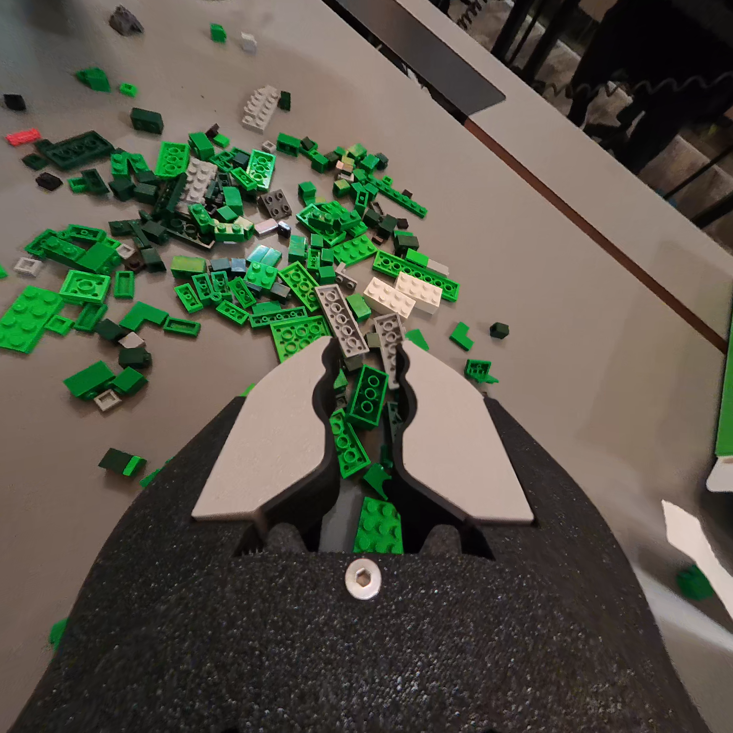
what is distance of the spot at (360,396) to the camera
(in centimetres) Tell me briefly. Depth: 16 cm.
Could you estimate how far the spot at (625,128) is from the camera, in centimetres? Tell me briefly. About 168 cm from the camera.
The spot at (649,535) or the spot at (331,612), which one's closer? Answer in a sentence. The spot at (331,612) is closer.
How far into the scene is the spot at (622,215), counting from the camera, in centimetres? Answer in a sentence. I'd say 34 cm.
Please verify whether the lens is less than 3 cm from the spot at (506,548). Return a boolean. False
